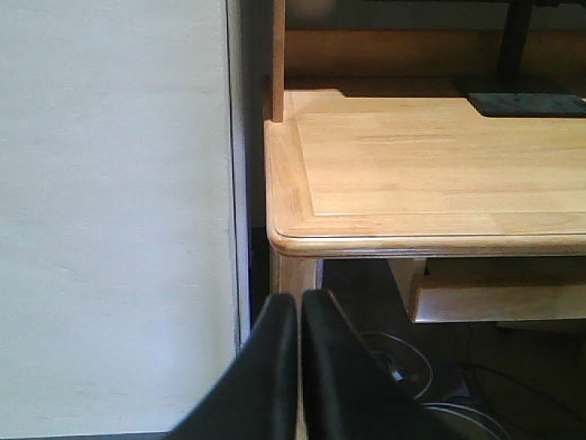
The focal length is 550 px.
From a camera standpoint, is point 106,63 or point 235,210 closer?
point 106,63

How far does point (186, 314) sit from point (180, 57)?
0.422 m

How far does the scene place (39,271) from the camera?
860 mm

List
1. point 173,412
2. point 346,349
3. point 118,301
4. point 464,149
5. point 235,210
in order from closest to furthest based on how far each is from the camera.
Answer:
point 346,349
point 464,149
point 235,210
point 118,301
point 173,412

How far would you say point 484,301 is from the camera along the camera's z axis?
0.578 m

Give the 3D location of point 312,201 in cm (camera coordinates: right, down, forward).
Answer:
(2.1, -1.9, 58.2)

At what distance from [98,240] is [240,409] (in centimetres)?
81.5

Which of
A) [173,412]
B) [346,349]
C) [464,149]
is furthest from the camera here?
[173,412]

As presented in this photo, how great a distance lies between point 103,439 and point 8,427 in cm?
16.5

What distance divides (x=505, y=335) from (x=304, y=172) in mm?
1053

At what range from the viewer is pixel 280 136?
2.388 ft

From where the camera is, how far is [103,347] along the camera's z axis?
0.942m

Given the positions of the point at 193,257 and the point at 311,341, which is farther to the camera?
the point at 193,257

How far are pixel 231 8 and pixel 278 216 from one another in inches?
12.64

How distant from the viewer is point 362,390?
0.080 m

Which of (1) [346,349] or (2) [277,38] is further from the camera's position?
(2) [277,38]

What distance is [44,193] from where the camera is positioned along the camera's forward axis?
794 mm

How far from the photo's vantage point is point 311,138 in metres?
0.721

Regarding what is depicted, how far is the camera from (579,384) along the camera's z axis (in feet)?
4.404

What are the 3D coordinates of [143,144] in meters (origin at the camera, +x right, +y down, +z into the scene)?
(-0.206, -0.104, 0.766)

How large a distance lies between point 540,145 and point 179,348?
0.643 meters

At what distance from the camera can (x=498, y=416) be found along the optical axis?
4.137 feet

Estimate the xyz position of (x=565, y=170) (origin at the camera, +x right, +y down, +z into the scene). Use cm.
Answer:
(31.7, -5.9, 65.1)
